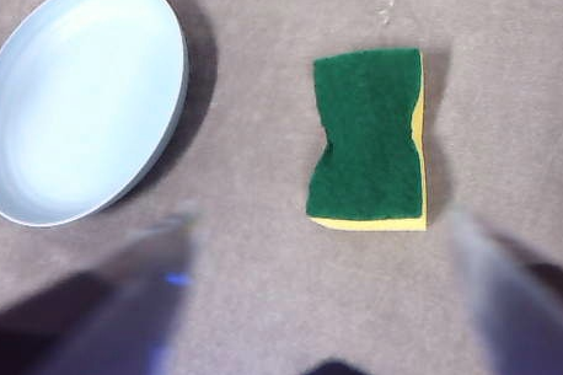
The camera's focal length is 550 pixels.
the cloth broader than 1.1 in
A. Yes
B. No
A
How much length does the cloth have?
A. 4.1 in
B. 8.5 in
A
Need depth of the cloth from the camera.
A. 8.6 in
B. 12.2 in
B
